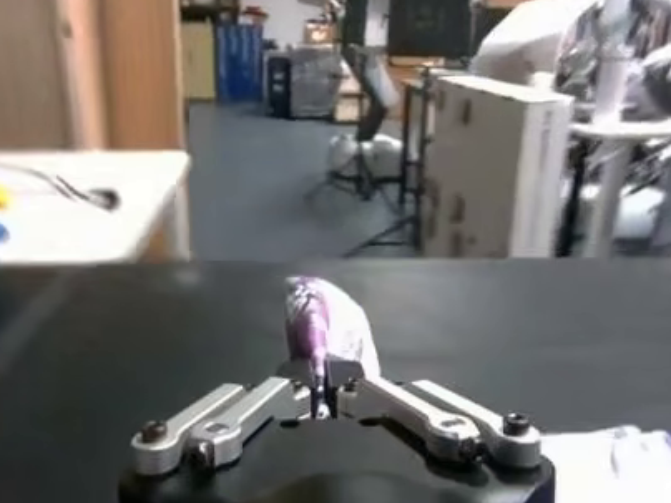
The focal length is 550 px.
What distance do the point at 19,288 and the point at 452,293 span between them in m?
0.45

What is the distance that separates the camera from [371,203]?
339.1 centimetres

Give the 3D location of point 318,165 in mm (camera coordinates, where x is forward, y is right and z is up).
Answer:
(4259, -146, 675)

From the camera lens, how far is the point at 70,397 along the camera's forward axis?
1.275ft

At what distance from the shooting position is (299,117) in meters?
6.22

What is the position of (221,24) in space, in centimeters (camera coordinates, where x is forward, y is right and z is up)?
(653.8, -140.6, 279.2)

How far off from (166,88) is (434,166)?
1.01m

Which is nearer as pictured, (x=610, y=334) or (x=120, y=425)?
(x=120, y=425)

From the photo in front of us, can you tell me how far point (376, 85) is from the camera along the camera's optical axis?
3465mm

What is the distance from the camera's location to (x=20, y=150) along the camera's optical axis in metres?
1.76

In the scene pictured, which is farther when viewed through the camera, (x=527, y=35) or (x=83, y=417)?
(x=527, y=35)

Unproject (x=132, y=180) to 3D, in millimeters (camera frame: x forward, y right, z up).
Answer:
(955, -368, 129)

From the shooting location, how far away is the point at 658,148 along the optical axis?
2177 mm

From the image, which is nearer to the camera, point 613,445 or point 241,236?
point 613,445

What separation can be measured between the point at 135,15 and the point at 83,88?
378 mm

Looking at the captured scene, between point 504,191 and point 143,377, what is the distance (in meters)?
1.18

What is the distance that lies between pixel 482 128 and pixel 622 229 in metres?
1.67

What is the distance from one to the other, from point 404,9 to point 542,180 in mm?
1121

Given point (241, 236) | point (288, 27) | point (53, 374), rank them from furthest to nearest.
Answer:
1. point (288, 27)
2. point (241, 236)
3. point (53, 374)

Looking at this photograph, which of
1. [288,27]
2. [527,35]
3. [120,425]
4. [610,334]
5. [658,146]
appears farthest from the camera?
[288,27]

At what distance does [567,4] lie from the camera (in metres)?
2.43

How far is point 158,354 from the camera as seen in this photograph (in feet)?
1.46

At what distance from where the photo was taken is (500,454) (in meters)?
0.17
